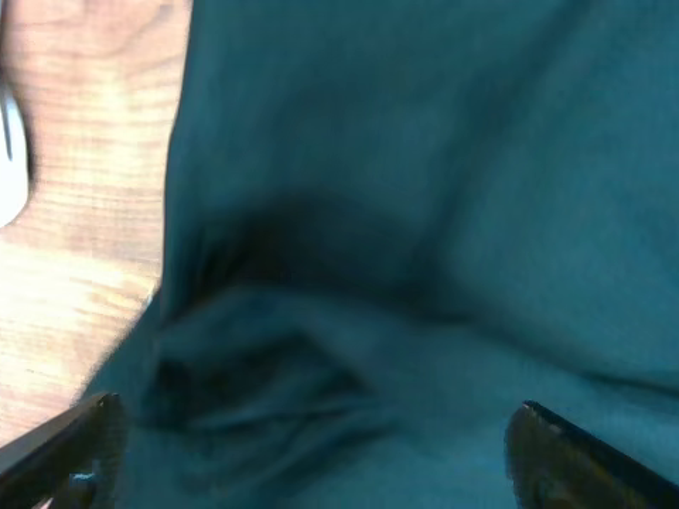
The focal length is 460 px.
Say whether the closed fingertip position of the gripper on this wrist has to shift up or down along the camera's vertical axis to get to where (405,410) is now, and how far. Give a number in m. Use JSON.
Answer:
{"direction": "down", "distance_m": 0.039}

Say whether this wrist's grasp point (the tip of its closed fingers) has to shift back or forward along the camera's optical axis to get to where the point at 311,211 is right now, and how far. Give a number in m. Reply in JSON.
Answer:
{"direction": "forward", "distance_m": 0.109}

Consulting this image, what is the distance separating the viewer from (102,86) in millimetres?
201

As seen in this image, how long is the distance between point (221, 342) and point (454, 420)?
0.372 ft

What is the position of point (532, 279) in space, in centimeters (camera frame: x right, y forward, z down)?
(8.2, 19.8, 1.0)

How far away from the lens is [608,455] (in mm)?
70

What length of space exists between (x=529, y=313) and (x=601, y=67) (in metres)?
0.103

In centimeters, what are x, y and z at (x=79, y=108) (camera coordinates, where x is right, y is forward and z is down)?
(-11.8, 20.3, -6.7)

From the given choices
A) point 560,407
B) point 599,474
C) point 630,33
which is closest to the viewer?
point 599,474

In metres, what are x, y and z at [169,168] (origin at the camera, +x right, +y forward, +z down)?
(-0.077, 0.205, -0.039)

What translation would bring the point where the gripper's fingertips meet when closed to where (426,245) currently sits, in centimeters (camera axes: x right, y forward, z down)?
(4.3, 10.8, -3.8)

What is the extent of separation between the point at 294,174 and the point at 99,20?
109 millimetres

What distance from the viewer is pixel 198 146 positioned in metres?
0.202

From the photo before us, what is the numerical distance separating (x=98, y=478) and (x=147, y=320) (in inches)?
5.61

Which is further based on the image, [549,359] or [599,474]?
[549,359]

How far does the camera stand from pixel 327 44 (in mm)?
192

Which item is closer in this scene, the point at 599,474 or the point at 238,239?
the point at 599,474

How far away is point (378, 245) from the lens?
20.5 cm

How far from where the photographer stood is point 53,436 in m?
0.069

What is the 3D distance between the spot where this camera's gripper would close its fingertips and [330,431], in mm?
136

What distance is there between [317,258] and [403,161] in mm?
56

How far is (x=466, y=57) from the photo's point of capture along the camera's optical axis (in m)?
0.189

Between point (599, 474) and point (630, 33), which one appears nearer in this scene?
point (599, 474)

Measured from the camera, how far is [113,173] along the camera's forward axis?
207mm

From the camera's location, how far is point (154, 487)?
23.0 centimetres

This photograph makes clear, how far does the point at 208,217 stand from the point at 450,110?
0.115 meters

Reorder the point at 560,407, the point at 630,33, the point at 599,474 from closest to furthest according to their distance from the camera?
the point at 599,474 → the point at 630,33 → the point at 560,407
